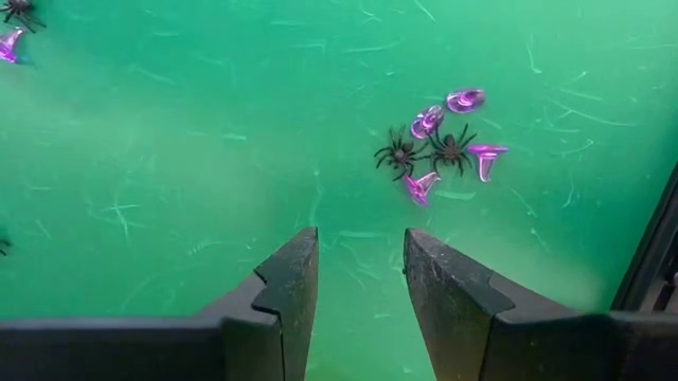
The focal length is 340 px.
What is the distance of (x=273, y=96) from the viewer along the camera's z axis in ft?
0.713

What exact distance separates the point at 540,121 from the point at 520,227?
0.067 metres

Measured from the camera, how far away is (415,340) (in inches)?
8.53

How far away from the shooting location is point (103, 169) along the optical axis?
22.2cm

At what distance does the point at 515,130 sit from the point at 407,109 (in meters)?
0.068

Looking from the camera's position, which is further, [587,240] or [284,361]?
[587,240]

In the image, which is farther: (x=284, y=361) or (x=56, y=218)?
(x=56, y=218)

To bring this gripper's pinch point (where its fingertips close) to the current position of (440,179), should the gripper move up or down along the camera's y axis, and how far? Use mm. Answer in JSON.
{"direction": "up", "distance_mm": 24}

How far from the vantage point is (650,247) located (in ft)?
0.678

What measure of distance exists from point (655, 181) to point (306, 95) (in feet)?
0.724

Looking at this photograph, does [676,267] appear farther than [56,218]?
No

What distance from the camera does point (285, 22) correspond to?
0.216 metres

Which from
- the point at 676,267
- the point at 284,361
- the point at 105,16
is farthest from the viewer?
the point at 105,16

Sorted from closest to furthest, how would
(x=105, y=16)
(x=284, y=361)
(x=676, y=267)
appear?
1. (x=284, y=361)
2. (x=676, y=267)
3. (x=105, y=16)

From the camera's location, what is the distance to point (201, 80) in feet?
0.718

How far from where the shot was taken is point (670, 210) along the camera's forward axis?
0.671 ft

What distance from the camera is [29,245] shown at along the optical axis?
225mm

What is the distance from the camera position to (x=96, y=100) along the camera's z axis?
221 mm

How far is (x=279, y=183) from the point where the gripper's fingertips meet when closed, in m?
0.121

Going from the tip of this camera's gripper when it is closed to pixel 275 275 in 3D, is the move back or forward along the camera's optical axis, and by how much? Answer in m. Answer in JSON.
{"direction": "back", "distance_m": 0.036}

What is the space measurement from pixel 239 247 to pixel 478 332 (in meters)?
0.180

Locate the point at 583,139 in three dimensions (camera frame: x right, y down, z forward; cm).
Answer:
(15.2, -3.0, 21.0)

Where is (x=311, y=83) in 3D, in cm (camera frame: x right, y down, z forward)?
(-1.5, -6.6, 21.6)

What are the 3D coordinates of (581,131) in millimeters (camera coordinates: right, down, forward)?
(151, -35, 210)

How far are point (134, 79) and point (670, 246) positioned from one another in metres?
0.344

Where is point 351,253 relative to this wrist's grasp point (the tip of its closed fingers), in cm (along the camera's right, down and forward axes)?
(-0.1, 2.2, 10.8)

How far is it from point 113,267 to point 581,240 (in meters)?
0.298
